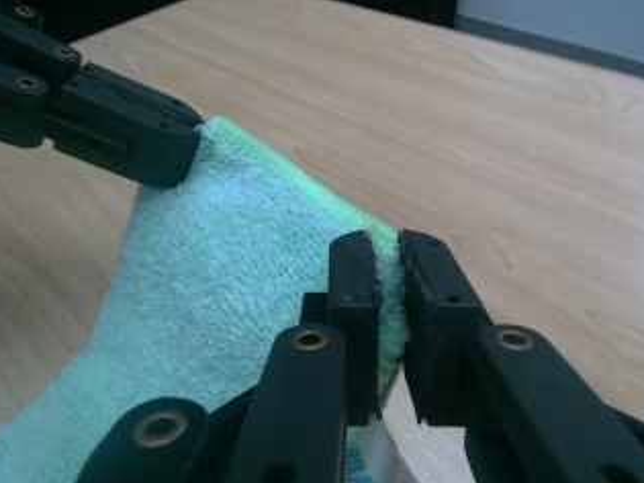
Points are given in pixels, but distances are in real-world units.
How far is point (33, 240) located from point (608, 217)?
317 millimetres

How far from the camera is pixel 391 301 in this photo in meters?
0.094

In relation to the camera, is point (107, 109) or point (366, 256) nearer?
point (366, 256)

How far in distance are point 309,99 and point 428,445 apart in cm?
25.9

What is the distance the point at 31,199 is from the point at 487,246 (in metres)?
0.277

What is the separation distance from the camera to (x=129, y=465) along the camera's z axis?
2.01 inches

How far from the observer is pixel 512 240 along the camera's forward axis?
22.0 cm

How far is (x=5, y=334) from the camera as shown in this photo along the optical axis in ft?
0.716

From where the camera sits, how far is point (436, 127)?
293 mm

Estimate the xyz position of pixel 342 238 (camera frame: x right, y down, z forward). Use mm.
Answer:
(5, -1, 101)

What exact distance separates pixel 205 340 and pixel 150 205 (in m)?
0.057

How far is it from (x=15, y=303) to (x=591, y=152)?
33.0 cm

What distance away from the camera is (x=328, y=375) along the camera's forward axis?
2.44 inches

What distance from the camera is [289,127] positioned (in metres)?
0.312

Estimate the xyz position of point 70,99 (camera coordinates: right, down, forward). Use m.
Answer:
(-0.074, -0.042, 0.134)

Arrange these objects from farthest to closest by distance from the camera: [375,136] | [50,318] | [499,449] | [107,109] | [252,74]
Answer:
[252,74] → [375,136] → [50,318] → [107,109] → [499,449]

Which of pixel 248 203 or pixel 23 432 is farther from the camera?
pixel 23 432

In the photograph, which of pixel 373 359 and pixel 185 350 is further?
pixel 185 350

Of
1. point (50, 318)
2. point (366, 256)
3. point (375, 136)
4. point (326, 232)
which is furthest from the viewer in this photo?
point (375, 136)

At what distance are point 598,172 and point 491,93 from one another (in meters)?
0.104

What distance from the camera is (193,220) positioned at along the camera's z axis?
0.137 metres

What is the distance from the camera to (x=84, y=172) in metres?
0.304

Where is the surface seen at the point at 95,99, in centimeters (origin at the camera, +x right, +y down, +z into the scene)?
(-6.8, -4.2, 13.6)
